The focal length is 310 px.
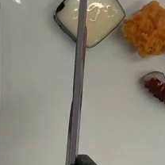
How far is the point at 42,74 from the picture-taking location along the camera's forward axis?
261 millimetres

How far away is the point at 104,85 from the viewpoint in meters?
0.273

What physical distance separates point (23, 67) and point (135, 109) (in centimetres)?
10.3

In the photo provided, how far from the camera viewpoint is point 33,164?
0.834 feet

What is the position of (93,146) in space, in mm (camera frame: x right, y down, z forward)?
(10, 55, 269)

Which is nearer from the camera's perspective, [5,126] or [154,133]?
[5,126]

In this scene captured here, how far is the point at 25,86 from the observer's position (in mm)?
256

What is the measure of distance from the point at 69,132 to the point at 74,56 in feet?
0.208

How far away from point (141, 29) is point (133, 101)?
0.063 m

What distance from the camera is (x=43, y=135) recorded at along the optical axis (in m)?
0.258

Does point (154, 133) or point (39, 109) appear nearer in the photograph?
point (39, 109)

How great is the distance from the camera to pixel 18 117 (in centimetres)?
25.3

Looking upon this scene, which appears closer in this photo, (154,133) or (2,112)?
(2,112)

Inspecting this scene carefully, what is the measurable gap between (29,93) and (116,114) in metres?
0.077

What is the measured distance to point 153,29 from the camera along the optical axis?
0.246 metres

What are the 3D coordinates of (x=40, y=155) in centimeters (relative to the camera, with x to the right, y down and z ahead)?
(-3.5, 6.2, 25.6)

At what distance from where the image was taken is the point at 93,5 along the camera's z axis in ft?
0.811

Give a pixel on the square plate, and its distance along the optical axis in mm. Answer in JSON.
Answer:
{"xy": [35, 130], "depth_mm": 257}
